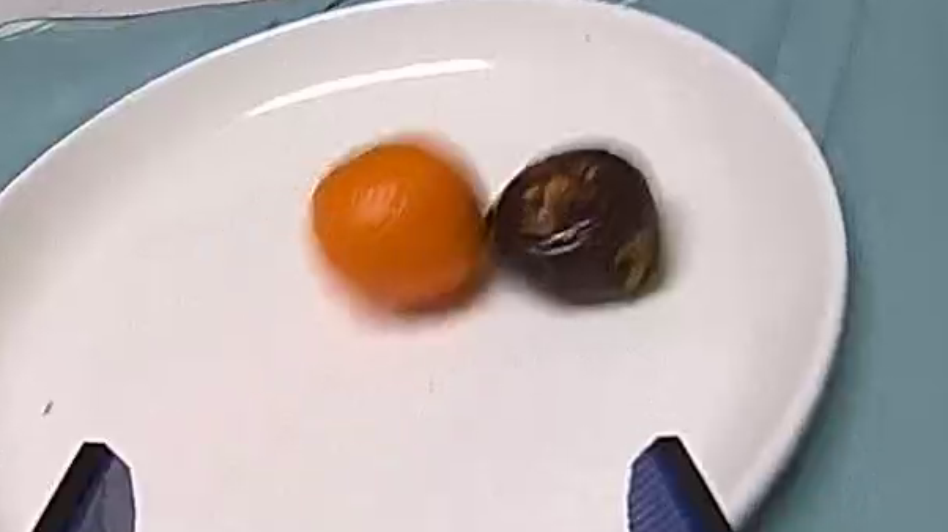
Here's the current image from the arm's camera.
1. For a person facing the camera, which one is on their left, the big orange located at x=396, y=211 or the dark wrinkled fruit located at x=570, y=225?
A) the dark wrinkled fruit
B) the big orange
A)
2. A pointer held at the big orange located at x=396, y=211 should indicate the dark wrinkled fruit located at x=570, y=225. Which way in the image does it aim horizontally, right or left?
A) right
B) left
A)
